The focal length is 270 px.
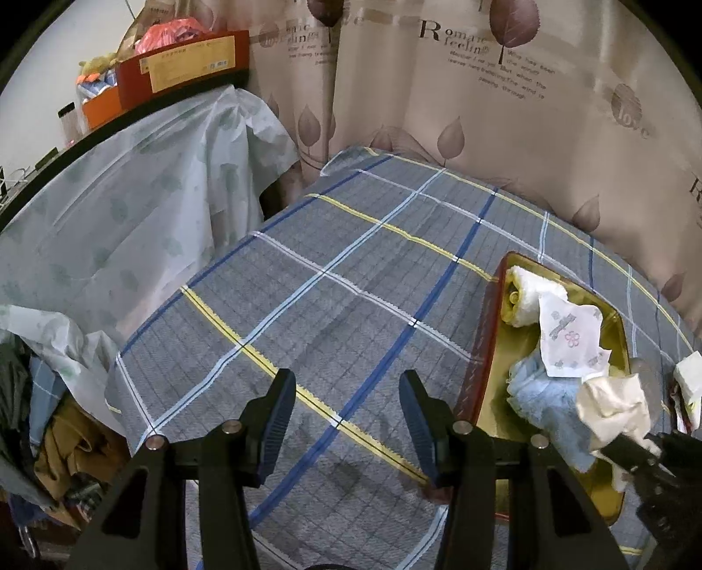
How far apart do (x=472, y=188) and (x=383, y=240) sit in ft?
0.769

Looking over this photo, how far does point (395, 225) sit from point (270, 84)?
55.7cm

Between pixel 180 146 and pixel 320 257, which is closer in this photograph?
pixel 320 257

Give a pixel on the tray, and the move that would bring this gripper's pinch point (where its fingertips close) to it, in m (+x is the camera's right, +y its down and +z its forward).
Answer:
(486,346), offset (0.105, -0.001, 0.050)

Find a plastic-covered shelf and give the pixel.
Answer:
[110, 219]

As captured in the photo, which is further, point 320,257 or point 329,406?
point 320,257

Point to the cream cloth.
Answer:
[614,403]

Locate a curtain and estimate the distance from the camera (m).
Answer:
(483,110), 0.327 m

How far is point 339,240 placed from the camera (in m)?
0.304

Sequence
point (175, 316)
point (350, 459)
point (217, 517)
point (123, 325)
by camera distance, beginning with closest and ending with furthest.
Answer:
point (217, 517)
point (350, 459)
point (175, 316)
point (123, 325)

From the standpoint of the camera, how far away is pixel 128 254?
48.3cm

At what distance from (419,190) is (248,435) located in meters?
0.403

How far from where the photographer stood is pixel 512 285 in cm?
21.6

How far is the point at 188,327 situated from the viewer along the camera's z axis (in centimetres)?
22.5

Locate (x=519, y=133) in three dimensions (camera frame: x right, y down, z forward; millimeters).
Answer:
(287, -280, 311)

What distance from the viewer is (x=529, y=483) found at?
0.049m

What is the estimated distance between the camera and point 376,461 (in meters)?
0.163

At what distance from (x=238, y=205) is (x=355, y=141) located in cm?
38.8

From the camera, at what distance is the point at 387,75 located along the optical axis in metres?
0.350

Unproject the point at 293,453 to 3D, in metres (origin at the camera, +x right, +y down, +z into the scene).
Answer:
(-0.037, 0.106, 0.164)

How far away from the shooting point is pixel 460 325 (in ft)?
0.771
